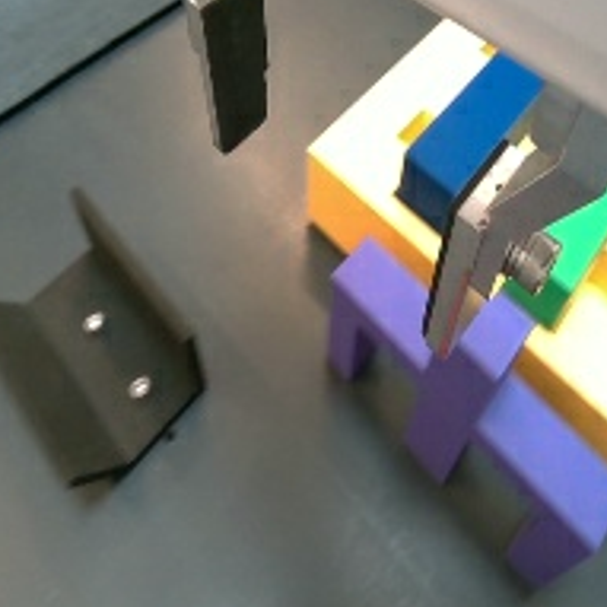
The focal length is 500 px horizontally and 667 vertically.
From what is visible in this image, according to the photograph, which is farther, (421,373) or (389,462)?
(389,462)

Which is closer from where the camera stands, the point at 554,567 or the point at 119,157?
the point at 554,567

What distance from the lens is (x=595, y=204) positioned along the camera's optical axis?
10.70 inches

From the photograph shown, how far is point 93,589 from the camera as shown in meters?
0.260

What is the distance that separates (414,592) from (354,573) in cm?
3.3

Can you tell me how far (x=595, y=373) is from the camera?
0.257 meters

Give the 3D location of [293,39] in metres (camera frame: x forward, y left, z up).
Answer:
(0.468, 0.009, 0.186)

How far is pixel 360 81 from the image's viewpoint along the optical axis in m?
0.443

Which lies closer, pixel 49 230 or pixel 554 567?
pixel 554 567

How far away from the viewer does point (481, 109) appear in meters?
0.305

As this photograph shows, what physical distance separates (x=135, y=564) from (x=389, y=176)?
228mm

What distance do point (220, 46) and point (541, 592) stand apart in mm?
257

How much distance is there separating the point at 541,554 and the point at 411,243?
14.3cm

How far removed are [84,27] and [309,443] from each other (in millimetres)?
349

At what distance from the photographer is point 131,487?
28.4 cm

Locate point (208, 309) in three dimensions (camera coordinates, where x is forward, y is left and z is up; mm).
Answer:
(337, 65, -3)

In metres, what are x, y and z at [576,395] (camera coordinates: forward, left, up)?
(0.255, -0.142, -0.036)

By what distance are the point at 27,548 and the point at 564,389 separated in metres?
0.297

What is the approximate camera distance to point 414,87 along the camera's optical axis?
0.356 m

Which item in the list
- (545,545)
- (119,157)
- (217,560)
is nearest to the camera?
(545,545)

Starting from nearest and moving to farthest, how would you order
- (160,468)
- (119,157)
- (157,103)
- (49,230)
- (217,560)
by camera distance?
(217,560) < (160,468) < (49,230) < (119,157) < (157,103)

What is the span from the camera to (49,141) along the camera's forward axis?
407 mm

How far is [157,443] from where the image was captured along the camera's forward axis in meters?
0.296
